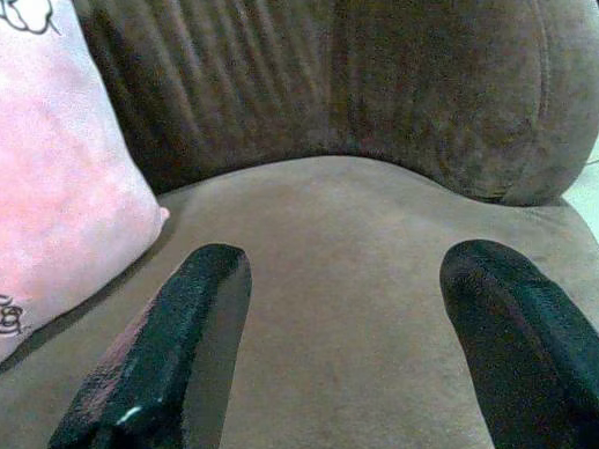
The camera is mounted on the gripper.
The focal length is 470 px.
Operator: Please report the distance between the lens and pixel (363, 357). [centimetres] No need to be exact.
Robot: approx. 41 cm
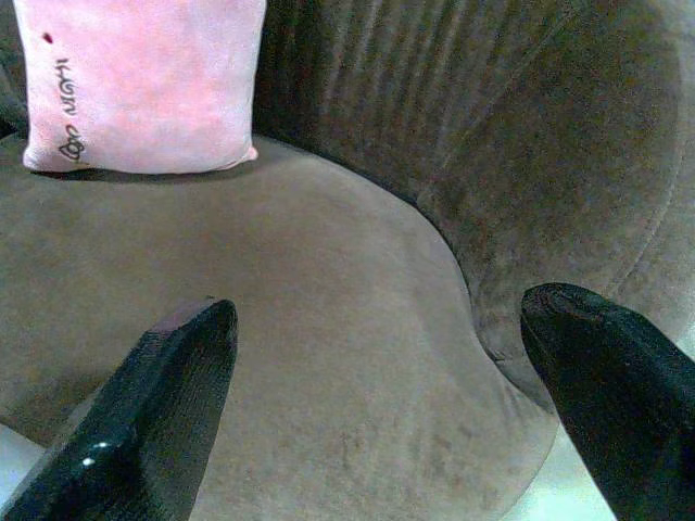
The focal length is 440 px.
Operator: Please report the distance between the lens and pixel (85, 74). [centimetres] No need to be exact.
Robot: approx. 46 cm
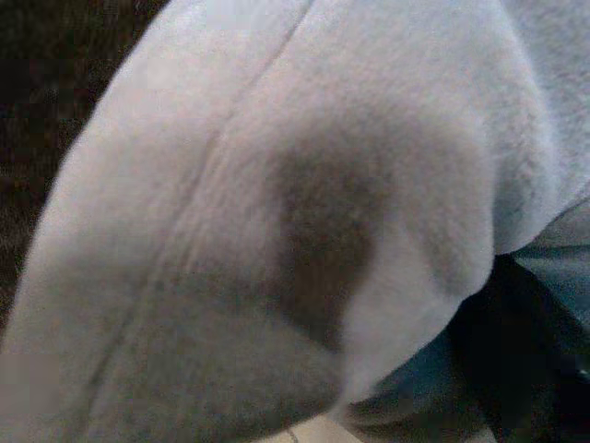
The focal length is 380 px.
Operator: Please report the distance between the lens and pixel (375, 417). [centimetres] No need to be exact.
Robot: approx. 9 cm
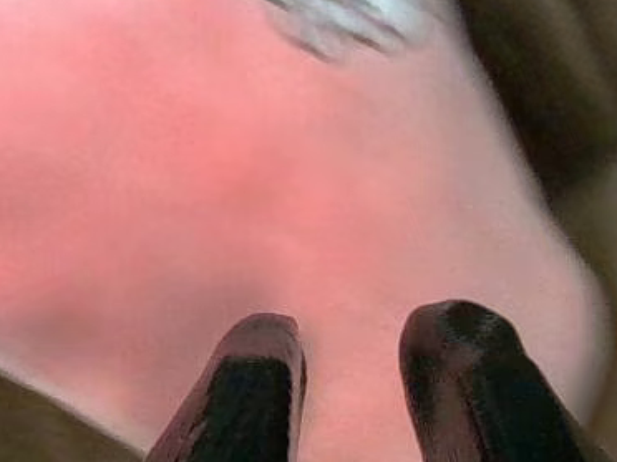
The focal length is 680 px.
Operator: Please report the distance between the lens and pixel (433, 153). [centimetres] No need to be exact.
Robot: approx. 28 cm
